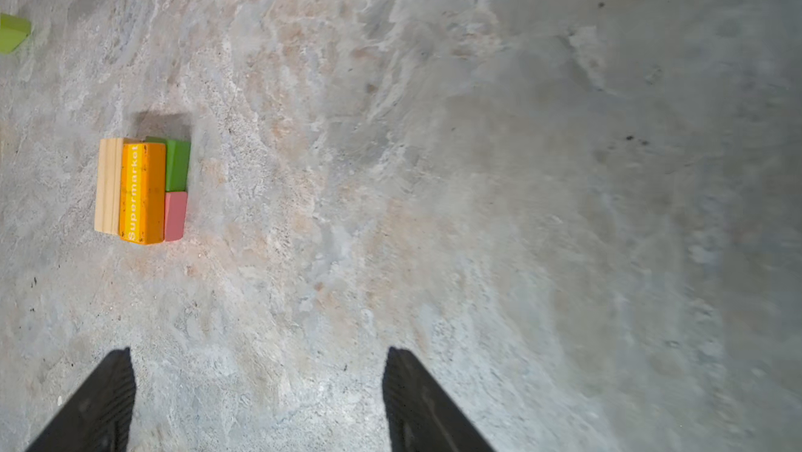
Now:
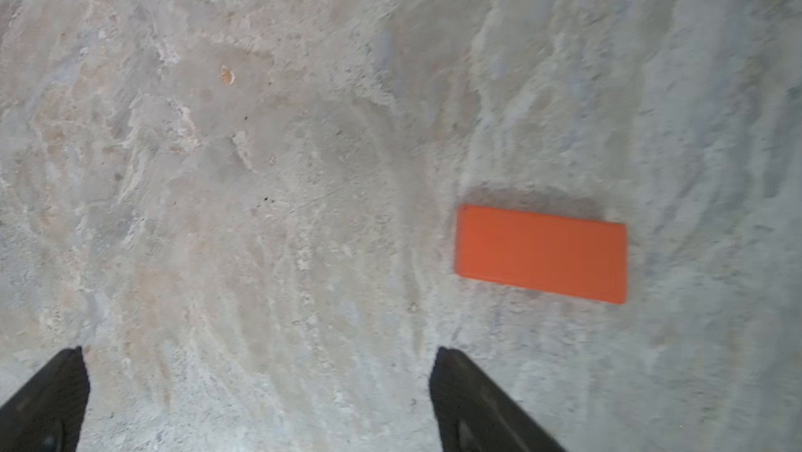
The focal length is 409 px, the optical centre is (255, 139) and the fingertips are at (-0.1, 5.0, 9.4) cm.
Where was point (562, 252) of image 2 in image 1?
out of view
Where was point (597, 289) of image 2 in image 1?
out of view
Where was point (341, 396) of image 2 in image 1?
out of view
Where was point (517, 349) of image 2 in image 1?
out of view
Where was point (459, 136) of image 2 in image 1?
out of view
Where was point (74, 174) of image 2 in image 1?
[313, 82]
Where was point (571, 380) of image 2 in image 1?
out of view
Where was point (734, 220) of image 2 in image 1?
out of view
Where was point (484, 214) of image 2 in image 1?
out of view
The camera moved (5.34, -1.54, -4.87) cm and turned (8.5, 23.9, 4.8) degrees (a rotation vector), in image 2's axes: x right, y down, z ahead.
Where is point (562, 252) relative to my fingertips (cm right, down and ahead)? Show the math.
In image 1: out of view, so can't triangulate
Depth ~ 16.8 cm
Right of the camera ~ 12.7 cm
Down from the camera ~ 4.3 cm
Offset = (right, down, depth) - fingertips = (12.7, 4.3, 16.8) - (-0.1, 5.0, 9.4) = (12.8, -0.7, 7.4) cm
Between the fingers? no
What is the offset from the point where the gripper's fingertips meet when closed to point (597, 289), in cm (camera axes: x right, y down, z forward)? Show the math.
In image 1: out of view, so can't triangulate
Depth ~ 16.3 cm
Right of the camera ~ 13.7 cm
Down from the camera ~ 5.6 cm
Offset = (right, down, depth) - fingertips = (13.7, 5.6, 16.3) - (-0.1, 5.0, 9.4) = (13.8, 0.6, 6.9) cm
Between the fingers? no
